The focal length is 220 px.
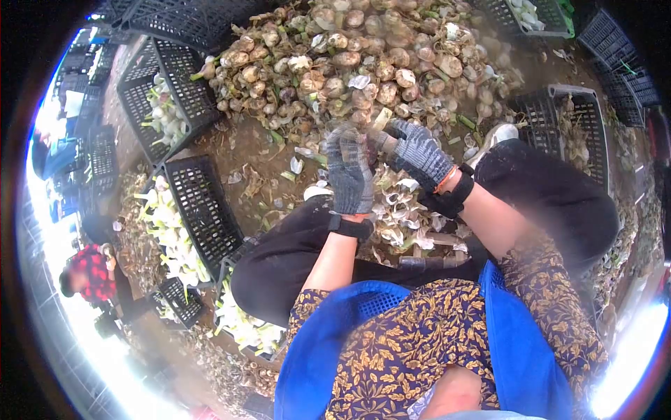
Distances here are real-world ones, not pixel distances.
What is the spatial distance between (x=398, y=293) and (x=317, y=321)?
0.138m

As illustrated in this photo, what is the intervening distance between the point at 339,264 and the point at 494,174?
0.424 m

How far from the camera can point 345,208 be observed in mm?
294

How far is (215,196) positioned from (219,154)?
0.533 feet

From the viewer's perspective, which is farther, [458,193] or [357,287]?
[357,287]

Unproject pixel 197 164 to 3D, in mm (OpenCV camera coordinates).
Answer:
(-643, -218, 720)

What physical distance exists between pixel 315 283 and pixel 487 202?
263 millimetres

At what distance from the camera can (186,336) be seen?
1.184m

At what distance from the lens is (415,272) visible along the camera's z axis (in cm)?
45.4

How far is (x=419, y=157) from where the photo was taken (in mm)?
255

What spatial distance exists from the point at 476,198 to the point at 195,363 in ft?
7.318

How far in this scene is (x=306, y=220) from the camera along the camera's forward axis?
0.499 metres

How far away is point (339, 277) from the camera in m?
0.303

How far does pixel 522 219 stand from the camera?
238 millimetres

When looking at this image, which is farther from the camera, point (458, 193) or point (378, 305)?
point (378, 305)

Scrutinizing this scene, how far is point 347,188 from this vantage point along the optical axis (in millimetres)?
285

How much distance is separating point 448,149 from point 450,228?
246 millimetres

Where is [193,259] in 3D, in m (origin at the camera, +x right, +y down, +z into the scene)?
(-0.495, 0.135, 0.535)

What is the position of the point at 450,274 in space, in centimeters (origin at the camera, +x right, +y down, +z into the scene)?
(22.8, 13.0, 44.2)

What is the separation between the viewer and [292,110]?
0.534m
